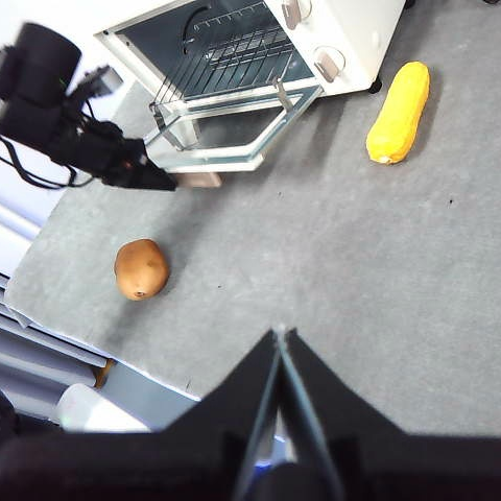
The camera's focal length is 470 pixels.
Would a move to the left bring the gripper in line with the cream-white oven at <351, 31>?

No

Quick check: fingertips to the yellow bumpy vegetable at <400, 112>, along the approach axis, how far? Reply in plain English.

Along the gripper's pointing direction, the yellow bumpy vegetable at <400, 112> lies ahead of the fingertips by 38.3 cm.

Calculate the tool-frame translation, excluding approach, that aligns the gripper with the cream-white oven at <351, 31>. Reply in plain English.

To center the cream-white oven at <351, 31> on the tool axis, the gripper moves 7.0 cm right and 10.5 cm up.

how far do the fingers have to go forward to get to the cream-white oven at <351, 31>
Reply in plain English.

To be level with the cream-white oven at <351, 31>, the gripper must still advance 42.2 cm.

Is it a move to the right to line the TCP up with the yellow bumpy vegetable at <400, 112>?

Yes

